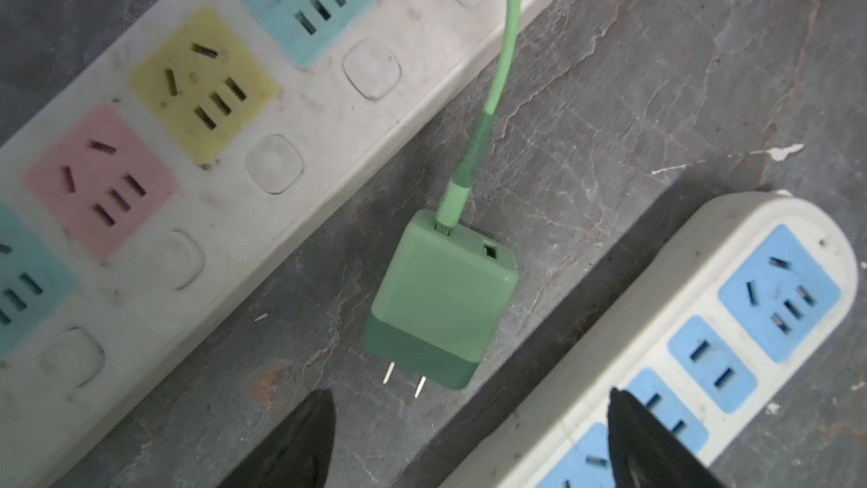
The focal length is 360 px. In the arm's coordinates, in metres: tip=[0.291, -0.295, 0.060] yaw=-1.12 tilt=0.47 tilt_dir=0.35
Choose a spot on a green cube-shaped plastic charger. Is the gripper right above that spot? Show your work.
Green cube-shaped plastic charger: at (451, 277)
Spot straight below the gripper: (465, 361)
Error right in the image ≈ -0.004 m
Error up in the image ≈ 0.028 m
Image right, in the arm's axes = (cos(yaw), sin(yaw)) = (cos(-1.12), sin(-1.12)) = (0.436, -0.900)
Image up, in the arm's axes = (-sin(yaw), cos(yaw)) = (0.900, 0.436)
Move = error right * image right + error up * image up = -0.004 * (0.436, -0.900) + 0.028 * (0.900, 0.436) = (0.023, 0.016) m
New position = tip + move = (0.291, -0.295) + (0.023, 0.016) = (0.314, -0.279) m
Distance to move = sqrt(0.023^2 + 0.016^2) = 0.028 m
Lined up (within 0.02 m)? 0.028 >= 0.02, so no
